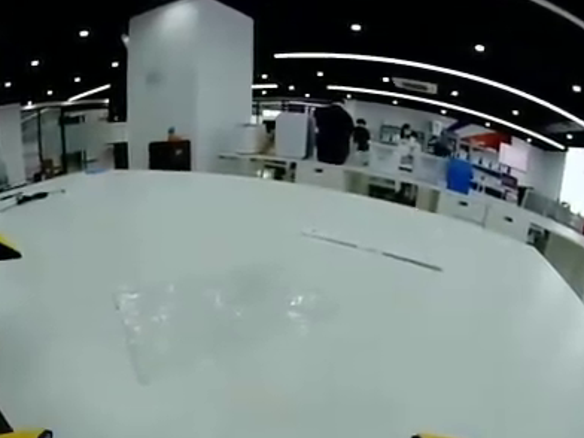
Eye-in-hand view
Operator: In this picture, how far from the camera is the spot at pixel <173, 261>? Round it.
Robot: 45 centimetres
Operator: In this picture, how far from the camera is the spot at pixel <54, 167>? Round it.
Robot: 482 centimetres
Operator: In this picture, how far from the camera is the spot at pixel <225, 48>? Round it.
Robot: 295 centimetres
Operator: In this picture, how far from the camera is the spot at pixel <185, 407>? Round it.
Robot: 19 centimetres
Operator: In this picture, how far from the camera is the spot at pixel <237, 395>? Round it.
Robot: 22 centimetres
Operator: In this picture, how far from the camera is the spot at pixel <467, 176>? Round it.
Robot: 223 centimetres
